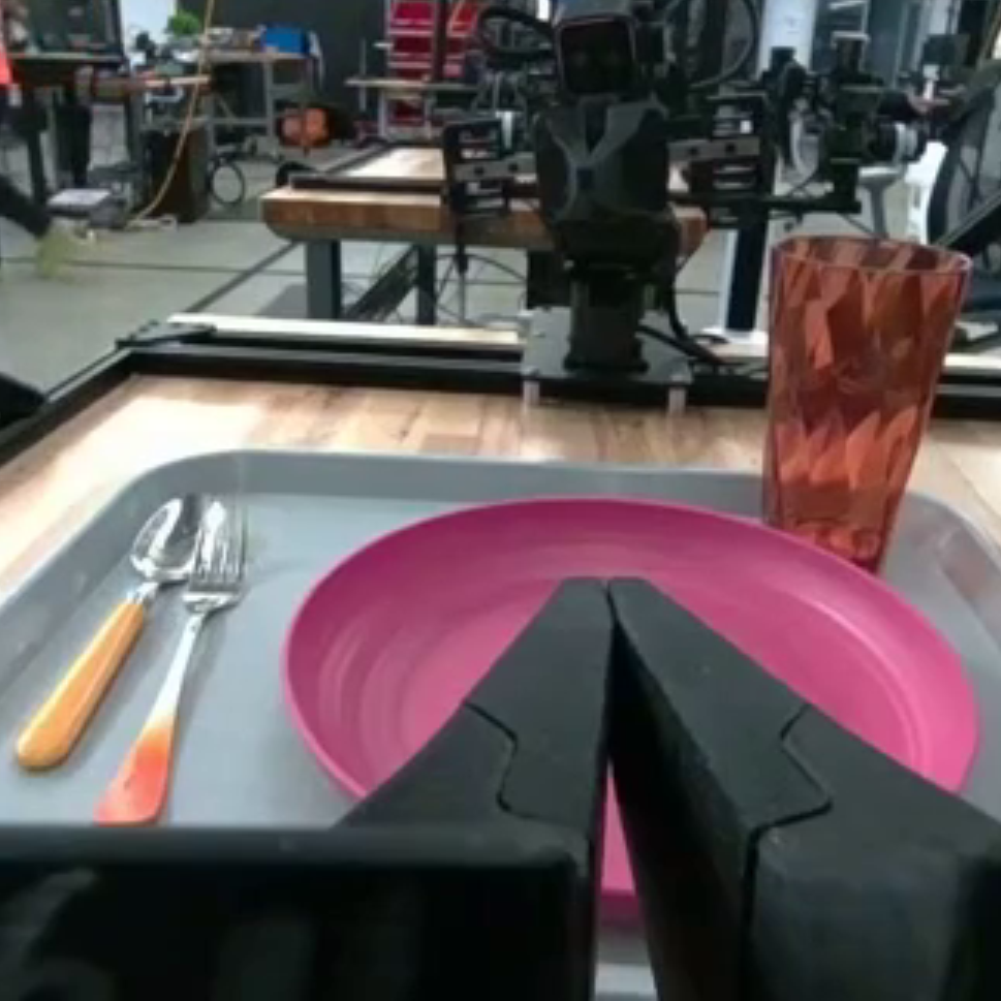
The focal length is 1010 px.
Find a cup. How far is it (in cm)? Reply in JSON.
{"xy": [869, 292], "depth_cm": 44.3}
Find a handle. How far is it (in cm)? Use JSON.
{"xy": [63, 717], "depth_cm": 37.0}
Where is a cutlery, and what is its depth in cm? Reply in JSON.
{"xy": [165, 540], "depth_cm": 48.6}
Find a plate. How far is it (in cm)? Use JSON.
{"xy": [407, 624], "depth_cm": 42.5}
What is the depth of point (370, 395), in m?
0.746
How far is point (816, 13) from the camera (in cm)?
474.0
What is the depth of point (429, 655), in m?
0.414
